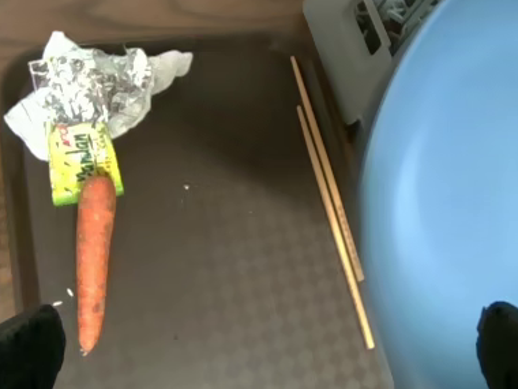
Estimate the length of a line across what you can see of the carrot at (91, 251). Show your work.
Real size ≈ 13.3 cm
Edge pixels: (81, 348), (100, 176)
Apparent size = √((100 - 81)² + (348 - 176)²) = 173 px
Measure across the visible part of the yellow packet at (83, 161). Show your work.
Real size ≈ 5.2 cm
Edge pixels: (49, 165), (115, 159)
Apparent size = √((115 - 49)² + (165 - 159)²) = 66 px
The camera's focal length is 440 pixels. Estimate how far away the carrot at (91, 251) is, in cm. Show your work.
Depth = focal length × real size / apparent size = 440 × 13.3 / 173 = 33.8 cm
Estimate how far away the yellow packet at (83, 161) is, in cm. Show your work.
Depth = focal length × real size / apparent size = 440 × 5.2 / 66 = 34.7 cm
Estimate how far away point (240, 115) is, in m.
0.439
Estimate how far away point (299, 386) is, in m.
0.369
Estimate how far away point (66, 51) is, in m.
0.386
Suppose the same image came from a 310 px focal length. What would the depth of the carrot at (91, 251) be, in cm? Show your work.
Depth = focal length × real size / apparent size = 310 × 13.3 / 173 = 23.8 cm
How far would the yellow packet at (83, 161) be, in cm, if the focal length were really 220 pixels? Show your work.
Depth = focal length × real size / apparent size = 220 × 5.2 / 66 = 17.3 cm
